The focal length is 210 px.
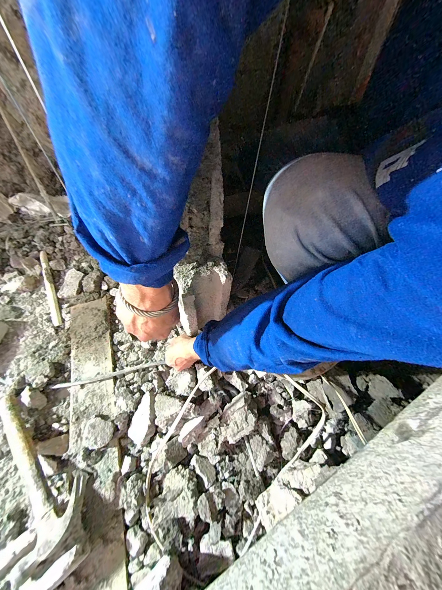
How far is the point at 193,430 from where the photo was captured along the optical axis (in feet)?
1.484

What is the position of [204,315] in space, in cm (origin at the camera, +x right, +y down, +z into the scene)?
(-3.7, 4.6, 47.2)

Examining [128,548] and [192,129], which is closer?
[192,129]

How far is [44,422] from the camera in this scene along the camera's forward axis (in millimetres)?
497

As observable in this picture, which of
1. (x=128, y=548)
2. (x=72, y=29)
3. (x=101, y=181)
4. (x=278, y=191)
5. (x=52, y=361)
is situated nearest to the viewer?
(x=72, y=29)

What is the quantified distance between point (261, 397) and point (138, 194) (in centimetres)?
51.0

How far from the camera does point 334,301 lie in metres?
0.186

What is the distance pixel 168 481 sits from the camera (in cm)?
42.9

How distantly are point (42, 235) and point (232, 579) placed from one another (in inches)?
36.15

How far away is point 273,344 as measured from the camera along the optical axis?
0.790ft

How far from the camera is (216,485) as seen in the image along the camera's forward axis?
1.408 ft

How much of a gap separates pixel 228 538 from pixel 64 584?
28.4 cm

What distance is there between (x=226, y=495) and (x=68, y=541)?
0.278m

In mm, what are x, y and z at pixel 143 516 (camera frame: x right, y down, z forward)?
(-150, 428, 412)

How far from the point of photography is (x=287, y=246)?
0.239 metres

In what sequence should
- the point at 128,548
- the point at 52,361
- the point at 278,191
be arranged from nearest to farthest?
1. the point at 278,191
2. the point at 128,548
3. the point at 52,361

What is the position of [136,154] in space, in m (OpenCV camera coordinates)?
(-0.045, -0.075, 0.114)

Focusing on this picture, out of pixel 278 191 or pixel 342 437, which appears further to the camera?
pixel 342 437

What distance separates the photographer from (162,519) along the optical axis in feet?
1.290

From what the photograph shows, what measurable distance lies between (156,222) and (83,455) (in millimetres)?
539

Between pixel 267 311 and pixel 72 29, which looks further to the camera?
pixel 267 311

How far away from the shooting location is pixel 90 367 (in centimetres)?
54.8

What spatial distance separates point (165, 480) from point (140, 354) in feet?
0.912
